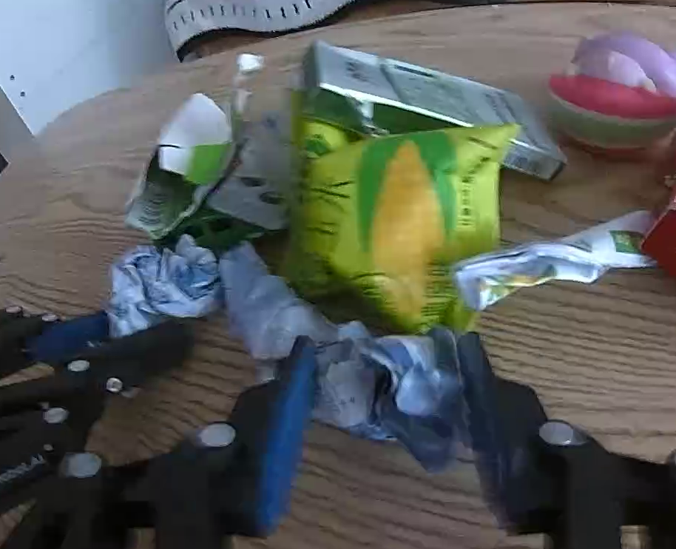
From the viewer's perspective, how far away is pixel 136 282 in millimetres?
159

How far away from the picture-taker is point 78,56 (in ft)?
3.832

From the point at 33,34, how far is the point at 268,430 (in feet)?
4.904

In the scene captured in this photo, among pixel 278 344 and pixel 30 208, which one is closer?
pixel 278 344

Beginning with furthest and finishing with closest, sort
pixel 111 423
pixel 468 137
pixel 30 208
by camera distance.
pixel 30 208 > pixel 111 423 > pixel 468 137

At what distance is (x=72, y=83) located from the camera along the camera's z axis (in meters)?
1.170

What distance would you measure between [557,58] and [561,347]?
18.4cm

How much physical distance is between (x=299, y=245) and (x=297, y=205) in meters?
0.012

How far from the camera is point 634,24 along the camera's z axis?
21.7cm

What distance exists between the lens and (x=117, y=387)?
0.140 metres

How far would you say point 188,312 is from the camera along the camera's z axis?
0.163m

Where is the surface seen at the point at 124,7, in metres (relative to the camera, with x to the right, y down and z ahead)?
(-0.792, -0.916, 1.276)

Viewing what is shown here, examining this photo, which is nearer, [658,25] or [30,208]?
[658,25]

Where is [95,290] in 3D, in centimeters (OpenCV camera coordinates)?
(-14.2, 1.1, 23.7)

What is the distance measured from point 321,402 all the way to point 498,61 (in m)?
0.220

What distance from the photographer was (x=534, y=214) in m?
0.160

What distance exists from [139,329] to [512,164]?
0.156 meters

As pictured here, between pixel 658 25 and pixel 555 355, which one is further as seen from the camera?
pixel 658 25

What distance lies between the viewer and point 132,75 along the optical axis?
4.509ft

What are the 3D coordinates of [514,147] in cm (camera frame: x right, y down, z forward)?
(6.5, -4.7, 15.5)

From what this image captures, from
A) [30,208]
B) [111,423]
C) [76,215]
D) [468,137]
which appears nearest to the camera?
[468,137]

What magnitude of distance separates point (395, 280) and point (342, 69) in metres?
0.077

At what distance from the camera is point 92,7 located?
1.161 meters
